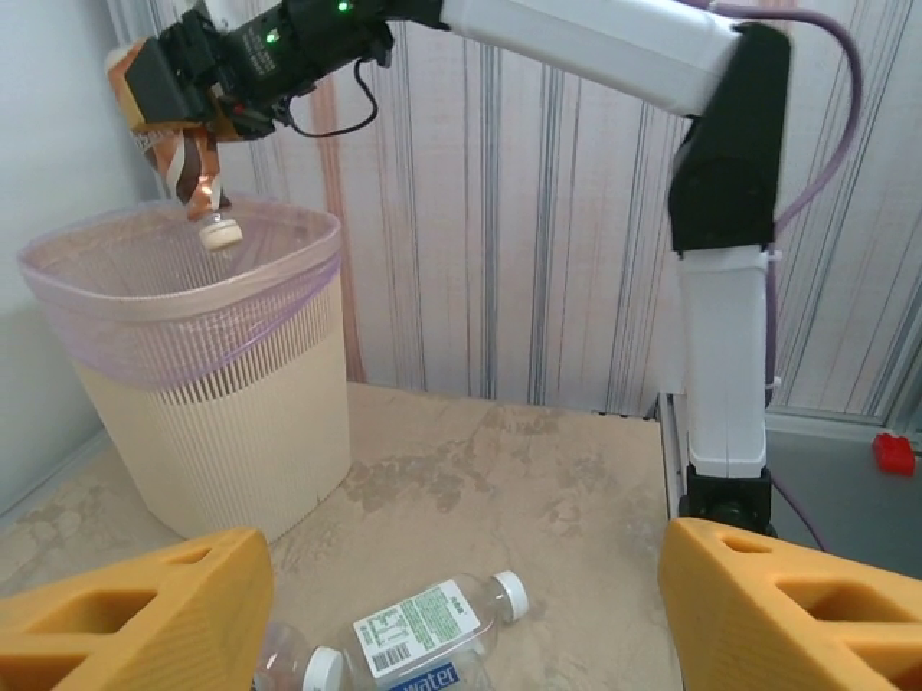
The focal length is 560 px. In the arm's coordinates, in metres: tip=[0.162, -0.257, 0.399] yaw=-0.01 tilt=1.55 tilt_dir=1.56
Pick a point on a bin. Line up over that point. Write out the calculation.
Bin: at (216, 418)
Going straight down, the gripper lands: below the picture
Error right in the picture ≈ -0.216 m
Error up in the picture ≈ 0.330 m
Picture right, in the arm's axes = (cos(yaw), sin(yaw)) = (cos(-0.01), sin(-0.01)) = (1.000, -0.010)
Picture up, in the arm's axes = (-sin(yaw), cos(yaw)) = (0.010, 1.000)
Move = error right · picture right + error up · picture up = -0.216 · (1.000, -0.010) + 0.330 · (0.010, 1.000) = (-0.213, 0.332) m
New position = tip + move = (0.162, -0.257) + (-0.213, 0.332) = (-0.051, 0.075) m
Distance to move = √((-0.213)² + 0.332²) = 0.394 m
Lined up before moving (within 0.02 m)? 0.394 ≥ 0.02, so no
